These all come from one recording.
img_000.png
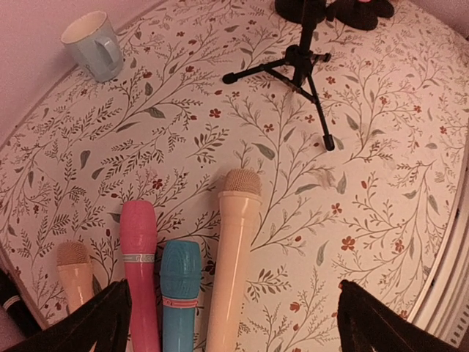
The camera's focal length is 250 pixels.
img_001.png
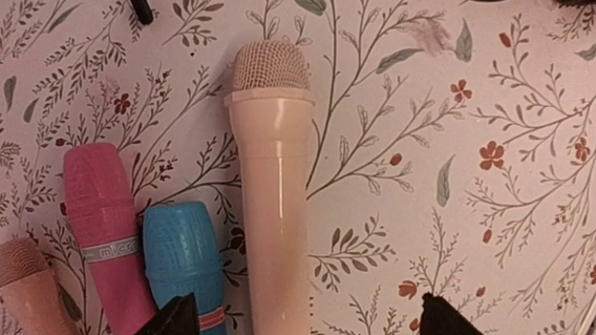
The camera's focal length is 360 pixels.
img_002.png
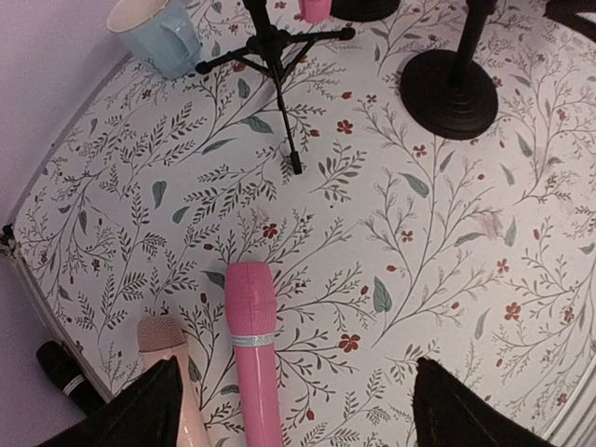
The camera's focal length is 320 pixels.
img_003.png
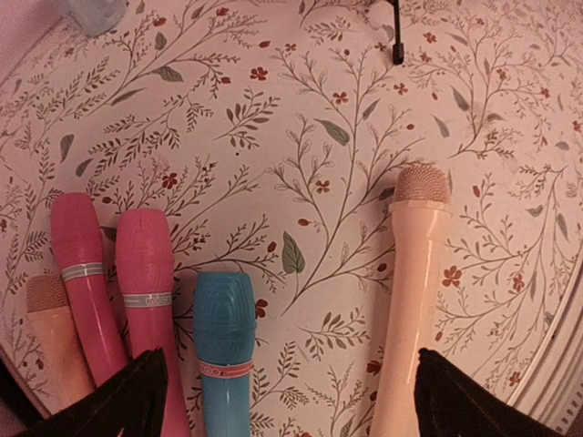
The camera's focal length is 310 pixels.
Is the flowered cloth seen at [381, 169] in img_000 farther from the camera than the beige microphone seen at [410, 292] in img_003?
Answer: Yes
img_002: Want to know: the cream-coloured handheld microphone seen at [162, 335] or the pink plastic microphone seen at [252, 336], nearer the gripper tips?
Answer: pink plastic microphone
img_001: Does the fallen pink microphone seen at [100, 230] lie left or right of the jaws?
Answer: left
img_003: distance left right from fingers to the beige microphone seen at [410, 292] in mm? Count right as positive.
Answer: 84
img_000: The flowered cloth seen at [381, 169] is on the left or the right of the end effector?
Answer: right
